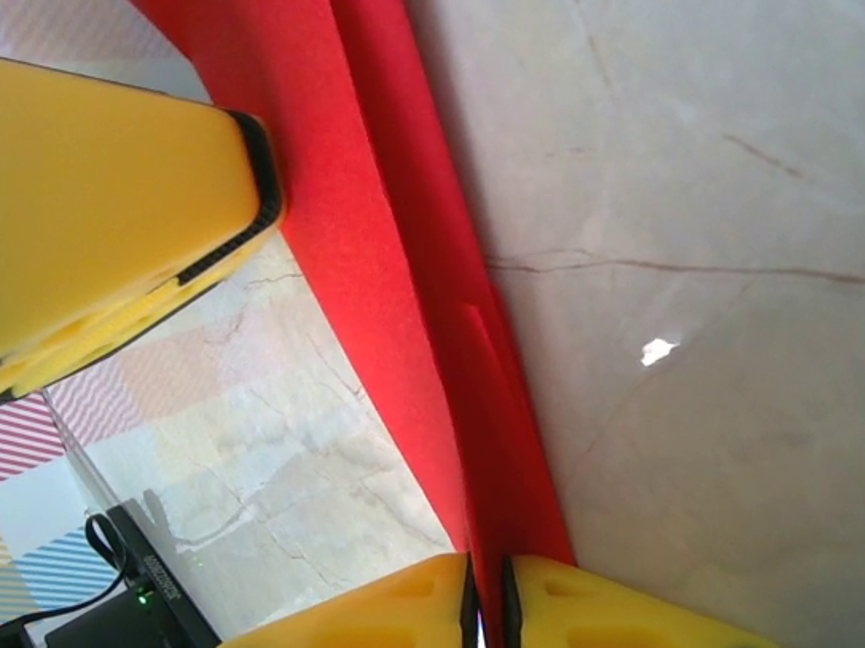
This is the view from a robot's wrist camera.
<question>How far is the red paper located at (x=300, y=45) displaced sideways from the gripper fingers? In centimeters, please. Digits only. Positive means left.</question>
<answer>2.4</answer>
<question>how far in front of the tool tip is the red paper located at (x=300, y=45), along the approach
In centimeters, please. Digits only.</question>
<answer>1.8</answer>
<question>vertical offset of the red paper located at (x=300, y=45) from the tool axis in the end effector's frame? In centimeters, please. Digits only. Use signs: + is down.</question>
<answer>-7.2</answer>
